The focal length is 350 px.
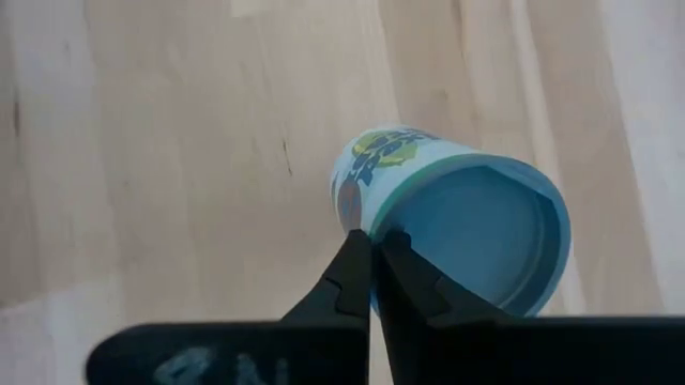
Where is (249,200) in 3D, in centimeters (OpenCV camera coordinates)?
(-5.8, 0.7, 21.7)

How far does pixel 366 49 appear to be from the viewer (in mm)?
221

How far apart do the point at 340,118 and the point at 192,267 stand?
132 mm

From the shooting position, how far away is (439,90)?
0.219 metres

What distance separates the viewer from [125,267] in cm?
21.5

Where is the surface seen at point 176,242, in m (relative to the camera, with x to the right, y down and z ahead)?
(-0.104, 0.033, 0.216)

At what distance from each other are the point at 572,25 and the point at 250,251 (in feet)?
0.822

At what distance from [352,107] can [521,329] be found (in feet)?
0.643

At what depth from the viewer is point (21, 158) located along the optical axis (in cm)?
21.9

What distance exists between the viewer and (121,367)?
3.5 cm

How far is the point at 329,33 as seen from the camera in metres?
0.222

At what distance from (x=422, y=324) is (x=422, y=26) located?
0.209 metres

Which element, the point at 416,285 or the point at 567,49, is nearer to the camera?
the point at 416,285

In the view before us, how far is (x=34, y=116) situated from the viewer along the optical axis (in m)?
0.220

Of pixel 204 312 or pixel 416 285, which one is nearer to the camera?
pixel 416 285

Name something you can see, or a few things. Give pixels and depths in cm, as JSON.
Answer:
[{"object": "tilted can", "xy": [471, 230], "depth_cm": 11.4}]

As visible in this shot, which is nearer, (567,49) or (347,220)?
(347,220)

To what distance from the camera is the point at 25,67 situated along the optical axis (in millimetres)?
222
